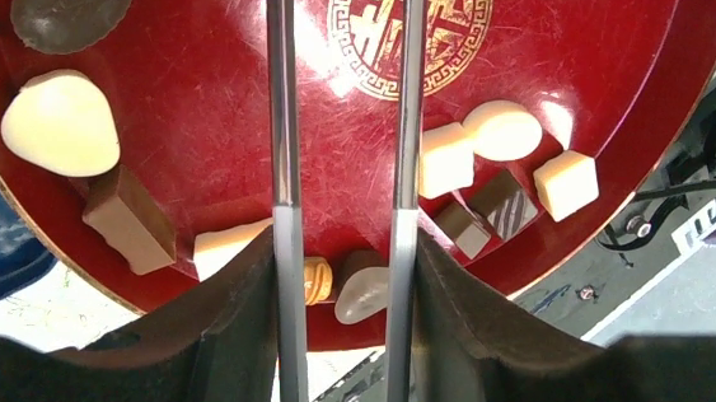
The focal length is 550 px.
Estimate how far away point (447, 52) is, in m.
0.22
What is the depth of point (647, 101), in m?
0.27
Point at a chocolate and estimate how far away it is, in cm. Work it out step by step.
Position in the image: (121, 214)
Opposite edges: (109, 244), (153, 201)
Apparent size = √((153 − 109)² + (244 − 201)²) = 62 px
True size ≈ 2.1 cm
Depth = focal length × true size / apparent size = 550 × 2.1 / 62 = 18.6 cm
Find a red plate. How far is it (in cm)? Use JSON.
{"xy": [586, 36], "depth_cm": 24.6}
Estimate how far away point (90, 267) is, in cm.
18.4
